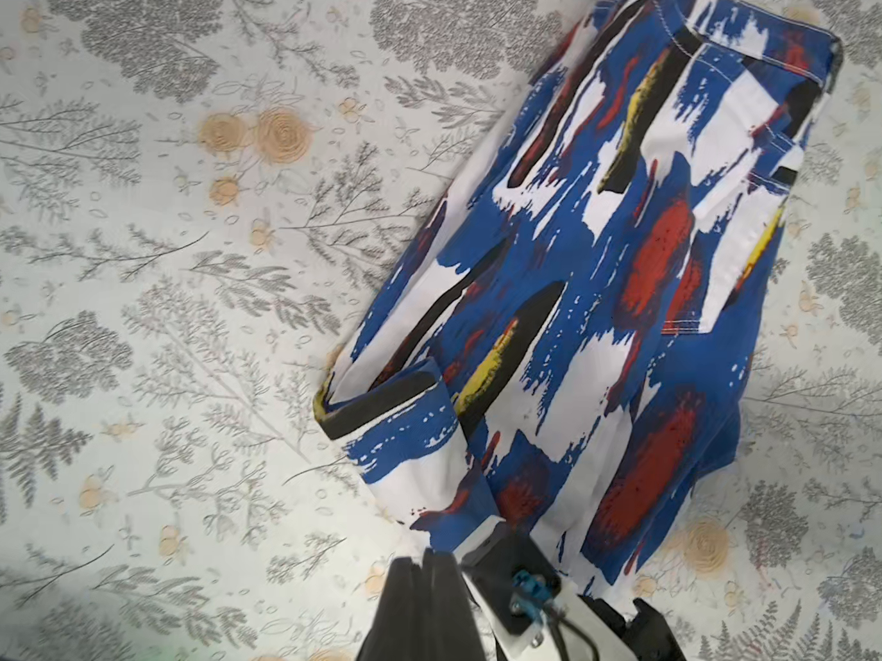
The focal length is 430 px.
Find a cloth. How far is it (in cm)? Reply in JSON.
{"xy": [530, 395], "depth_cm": 31.1}
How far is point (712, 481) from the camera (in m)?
0.337
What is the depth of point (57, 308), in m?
0.287
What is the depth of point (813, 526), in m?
0.345
